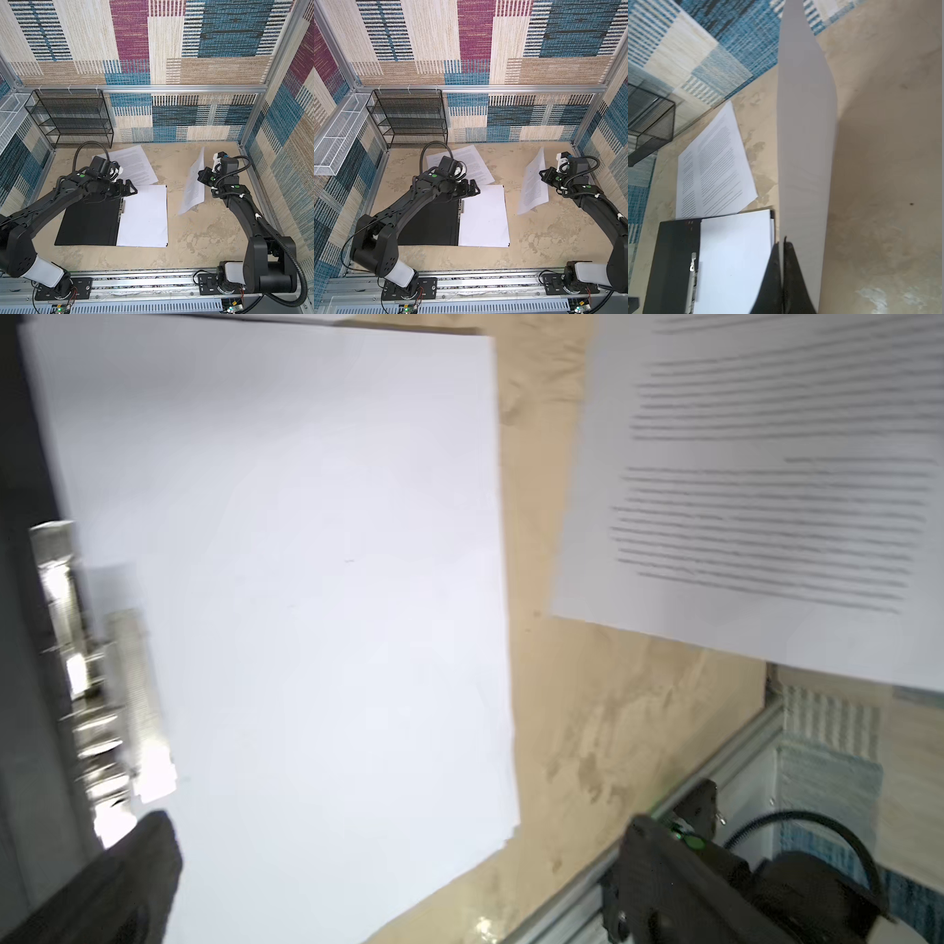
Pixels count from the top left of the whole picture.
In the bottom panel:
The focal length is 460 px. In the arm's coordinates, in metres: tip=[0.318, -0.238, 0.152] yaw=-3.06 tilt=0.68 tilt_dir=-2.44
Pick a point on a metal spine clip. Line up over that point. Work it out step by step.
Metal spine clip: at (95, 665)
Where the gripper would land: (243, 678)
Offset right in the picture: about -0.054 m
Offset up in the picture: about 0.014 m
Picture right, in the arm's axes = (cos(yaw), sin(yaw)) = (cos(-3.06), sin(-3.06)) = (-0.997, -0.082)
Picture up, in the arm's axes = (-sin(yaw), cos(yaw)) = (0.082, -0.997)
Move = offset right * picture right + offset up * picture up = -0.054 * (-0.997, -0.082) + 0.014 * (0.082, -0.997) = (0.055, -0.010) m
Target = tip + move = (0.318, -0.238) + (0.055, -0.010) = (0.373, -0.248) m
Length of the move = sqrt(0.055^2 + (-0.010)^2) = 0.056 m
Lined up before the move (within 0.02 m)? 0.056 >= 0.02, so no
